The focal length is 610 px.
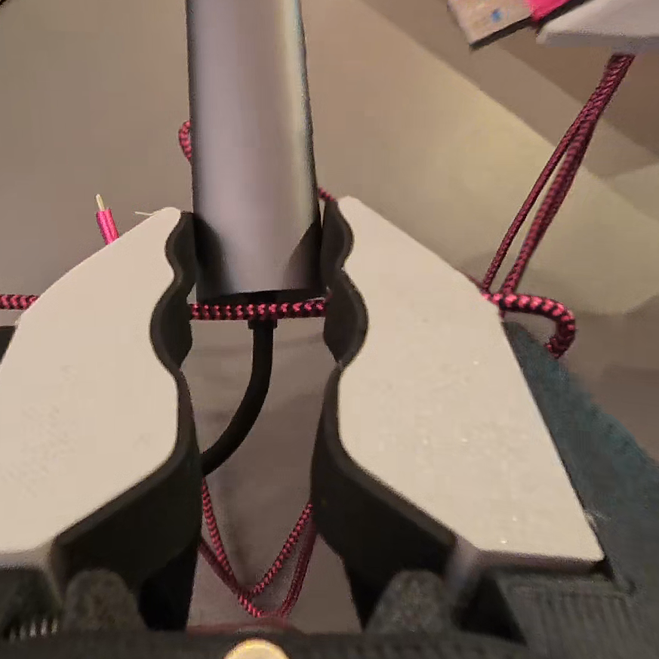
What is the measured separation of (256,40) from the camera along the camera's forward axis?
5.27 inches

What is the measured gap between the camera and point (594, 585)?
0.218 feet

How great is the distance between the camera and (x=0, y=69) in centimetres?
28.1

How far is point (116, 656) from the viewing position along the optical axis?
0.171 ft

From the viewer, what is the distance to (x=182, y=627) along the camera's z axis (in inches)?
9.48

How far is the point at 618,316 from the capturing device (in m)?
0.314

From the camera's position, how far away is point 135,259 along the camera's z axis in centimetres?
10.2

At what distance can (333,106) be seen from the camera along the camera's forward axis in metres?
0.314

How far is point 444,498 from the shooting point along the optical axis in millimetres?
72
